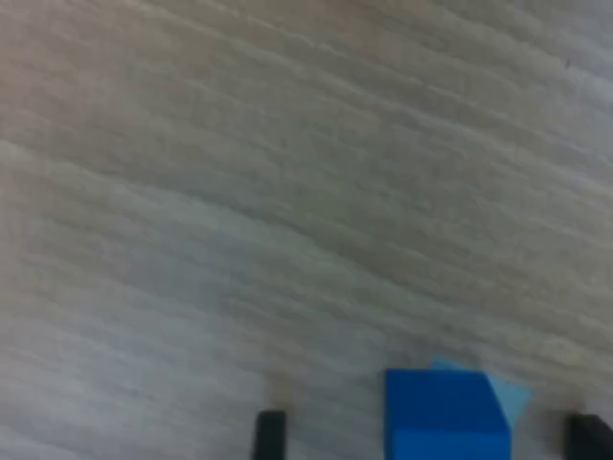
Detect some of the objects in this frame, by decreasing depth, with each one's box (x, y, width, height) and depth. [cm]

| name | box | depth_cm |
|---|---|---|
| light blue paper piece | [430, 357, 102, 71] | 15.4 |
| blue cube | [385, 370, 126, 90] | 13.4 |

